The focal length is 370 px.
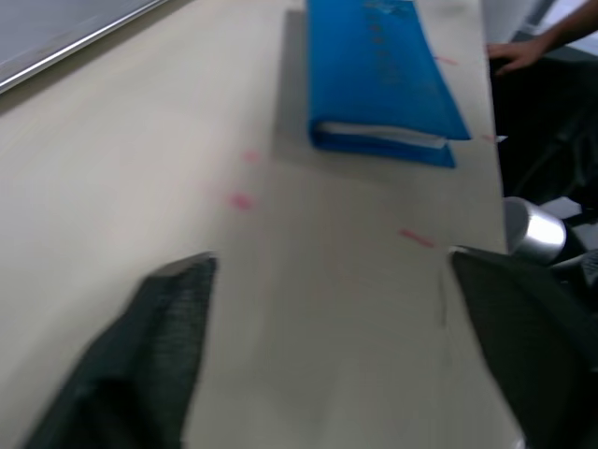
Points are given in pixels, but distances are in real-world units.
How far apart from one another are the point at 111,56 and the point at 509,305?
0.229 metres

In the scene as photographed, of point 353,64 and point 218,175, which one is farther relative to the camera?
point 353,64

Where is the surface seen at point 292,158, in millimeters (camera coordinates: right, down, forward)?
(-3, -33, 186)

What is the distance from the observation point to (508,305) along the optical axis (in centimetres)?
7.6

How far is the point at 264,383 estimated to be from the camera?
0.371ft

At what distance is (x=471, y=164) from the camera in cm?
21.4

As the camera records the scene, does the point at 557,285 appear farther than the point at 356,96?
No

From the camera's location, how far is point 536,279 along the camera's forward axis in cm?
7.3

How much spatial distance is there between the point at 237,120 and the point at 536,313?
16.6cm

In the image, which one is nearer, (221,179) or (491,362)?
(491,362)

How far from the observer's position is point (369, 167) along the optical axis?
194mm

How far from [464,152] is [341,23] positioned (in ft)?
0.376

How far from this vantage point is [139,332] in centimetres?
6.2

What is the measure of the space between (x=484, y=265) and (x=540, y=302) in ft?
0.069

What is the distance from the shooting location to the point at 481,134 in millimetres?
237

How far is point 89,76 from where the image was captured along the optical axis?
7.58 inches

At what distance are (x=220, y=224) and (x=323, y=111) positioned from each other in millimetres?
77

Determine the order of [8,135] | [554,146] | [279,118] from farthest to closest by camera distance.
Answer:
[554,146] → [279,118] → [8,135]

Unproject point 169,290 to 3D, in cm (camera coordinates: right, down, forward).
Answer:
(-2.6, 1.3, 7.2)

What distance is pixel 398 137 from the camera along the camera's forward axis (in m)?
0.194

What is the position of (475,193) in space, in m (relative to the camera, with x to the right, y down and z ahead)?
(0.095, -0.016, 0.199)

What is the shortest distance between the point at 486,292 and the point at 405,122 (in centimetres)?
12.1

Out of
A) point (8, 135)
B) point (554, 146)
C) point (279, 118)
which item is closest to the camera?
point (8, 135)
